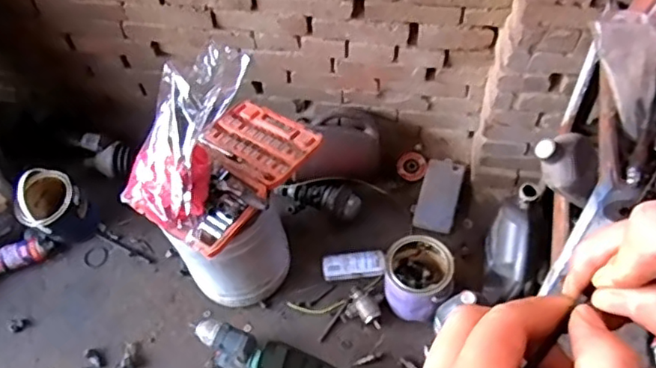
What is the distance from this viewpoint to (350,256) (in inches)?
56.47

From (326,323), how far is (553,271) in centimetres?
57.3

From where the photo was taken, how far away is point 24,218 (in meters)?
1.452

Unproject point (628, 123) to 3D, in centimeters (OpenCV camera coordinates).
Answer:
(41.6, -8.4, 80.7)

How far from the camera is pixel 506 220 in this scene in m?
1.271

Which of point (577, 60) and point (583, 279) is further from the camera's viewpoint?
point (577, 60)

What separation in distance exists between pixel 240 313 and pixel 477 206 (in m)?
0.667

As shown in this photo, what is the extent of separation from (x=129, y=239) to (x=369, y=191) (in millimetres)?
646

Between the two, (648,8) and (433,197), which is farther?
(433,197)

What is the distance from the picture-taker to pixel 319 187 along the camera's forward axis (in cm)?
150.7

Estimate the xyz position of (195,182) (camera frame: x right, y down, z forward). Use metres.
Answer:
(-0.251, -0.004, 1.103)

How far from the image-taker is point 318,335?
1.376m

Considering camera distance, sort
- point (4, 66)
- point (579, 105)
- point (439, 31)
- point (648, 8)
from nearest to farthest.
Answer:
point (648, 8)
point (579, 105)
point (439, 31)
point (4, 66)

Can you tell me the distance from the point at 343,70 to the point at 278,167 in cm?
36.2

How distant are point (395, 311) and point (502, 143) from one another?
48.5 cm

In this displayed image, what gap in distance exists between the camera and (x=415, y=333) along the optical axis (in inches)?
55.93

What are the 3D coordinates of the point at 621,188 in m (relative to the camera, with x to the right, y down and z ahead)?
(0.377, 0.006, 0.749)

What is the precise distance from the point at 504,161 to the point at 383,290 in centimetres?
44.4

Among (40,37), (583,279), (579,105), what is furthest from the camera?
(40,37)

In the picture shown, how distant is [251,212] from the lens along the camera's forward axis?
1179mm

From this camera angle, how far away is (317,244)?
59.03 inches

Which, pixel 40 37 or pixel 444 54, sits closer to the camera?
pixel 444 54

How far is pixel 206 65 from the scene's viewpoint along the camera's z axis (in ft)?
3.965
